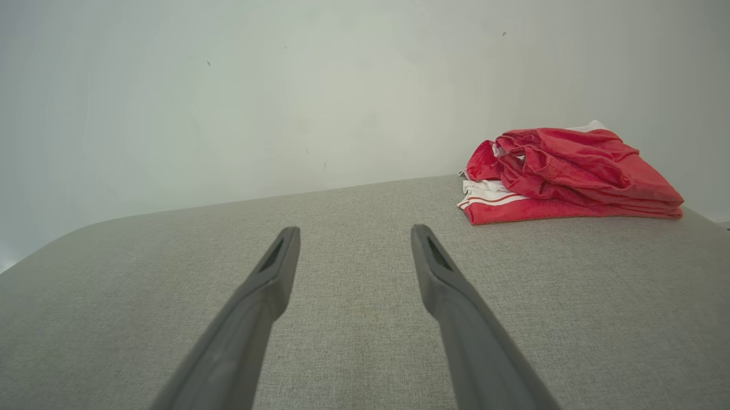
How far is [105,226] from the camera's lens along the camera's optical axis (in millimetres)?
491

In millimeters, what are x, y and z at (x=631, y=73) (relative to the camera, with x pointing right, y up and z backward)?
(509, 293, -510)

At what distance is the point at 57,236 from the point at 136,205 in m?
0.322

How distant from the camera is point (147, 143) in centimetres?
64.7

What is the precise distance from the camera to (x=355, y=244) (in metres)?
0.319

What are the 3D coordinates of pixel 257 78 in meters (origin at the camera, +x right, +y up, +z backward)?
(-0.218, 0.304, -0.569)

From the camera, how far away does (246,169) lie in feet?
2.185

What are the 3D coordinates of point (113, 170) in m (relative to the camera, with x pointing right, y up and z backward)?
(-0.624, 0.140, -0.682)

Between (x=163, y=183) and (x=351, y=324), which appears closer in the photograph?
(x=351, y=324)

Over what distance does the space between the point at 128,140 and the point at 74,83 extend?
0.155 meters

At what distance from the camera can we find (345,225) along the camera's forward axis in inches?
14.00

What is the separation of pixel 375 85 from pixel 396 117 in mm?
76

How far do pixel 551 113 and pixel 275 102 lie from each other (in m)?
0.567

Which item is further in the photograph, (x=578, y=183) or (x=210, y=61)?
(x=210, y=61)

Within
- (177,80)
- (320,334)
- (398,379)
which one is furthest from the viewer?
(177,80)

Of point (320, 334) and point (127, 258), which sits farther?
point (127, 258)

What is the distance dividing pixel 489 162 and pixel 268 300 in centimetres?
44.8

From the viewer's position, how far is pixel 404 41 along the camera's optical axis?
522 millimetres

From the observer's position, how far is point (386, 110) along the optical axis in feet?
1.913

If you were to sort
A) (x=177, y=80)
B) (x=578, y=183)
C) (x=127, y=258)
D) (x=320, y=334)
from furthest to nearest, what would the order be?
1. (x=177, y=80)
2. (x=127, y=258)
3. (x=578, y=183)
4. (x=320, y=334)

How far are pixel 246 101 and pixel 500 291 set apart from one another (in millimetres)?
602

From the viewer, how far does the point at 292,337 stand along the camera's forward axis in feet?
0.746

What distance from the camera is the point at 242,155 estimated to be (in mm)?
650
